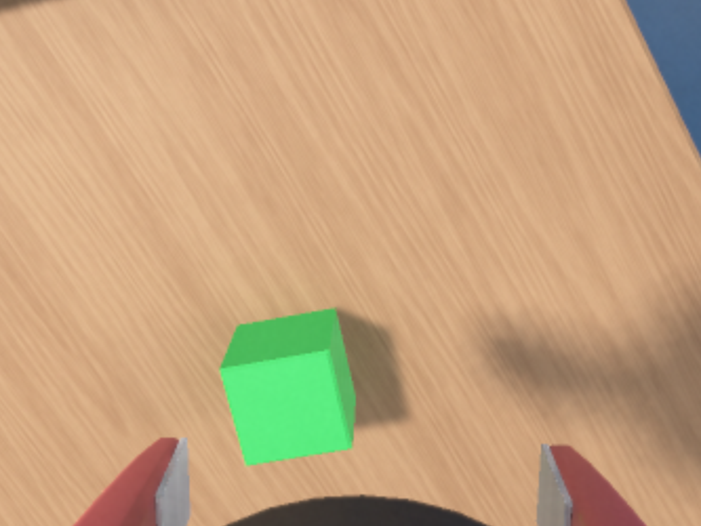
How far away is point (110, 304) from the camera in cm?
28.7

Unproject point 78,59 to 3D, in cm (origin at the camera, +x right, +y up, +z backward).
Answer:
(-8.6, 6.5, -25.8)

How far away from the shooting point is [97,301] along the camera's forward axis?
28.6 cm

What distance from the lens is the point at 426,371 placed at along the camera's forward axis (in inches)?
11.45

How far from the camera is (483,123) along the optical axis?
0.260 meters

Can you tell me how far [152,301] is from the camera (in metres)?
0.286

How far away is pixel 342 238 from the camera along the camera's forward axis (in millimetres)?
275

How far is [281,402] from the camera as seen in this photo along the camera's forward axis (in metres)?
0.258

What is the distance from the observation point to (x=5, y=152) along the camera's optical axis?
269 mm

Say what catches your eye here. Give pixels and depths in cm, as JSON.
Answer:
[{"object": "block", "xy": [289, 388], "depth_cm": 25.6}]
